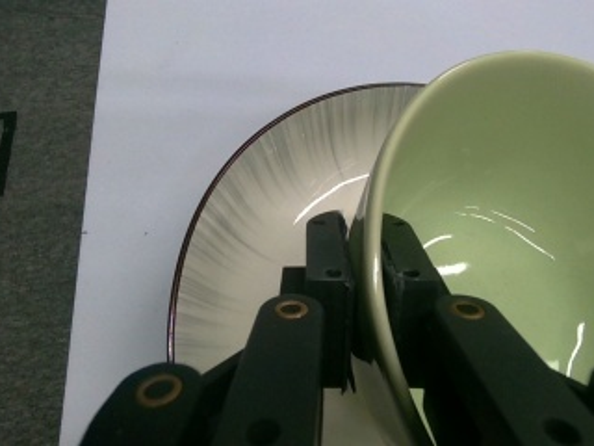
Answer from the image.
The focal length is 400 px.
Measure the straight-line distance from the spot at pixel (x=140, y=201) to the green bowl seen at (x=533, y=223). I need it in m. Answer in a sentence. The green bowl seen at (x=533, y=223) lies at a distance from the spot at pixel (x=140, y=201) of about 0.14 m.
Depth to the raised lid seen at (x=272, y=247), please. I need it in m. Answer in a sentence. I don't see the raised lid anywhere in the frame.
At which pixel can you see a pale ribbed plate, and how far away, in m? (x=244, y=231), 0.13 m
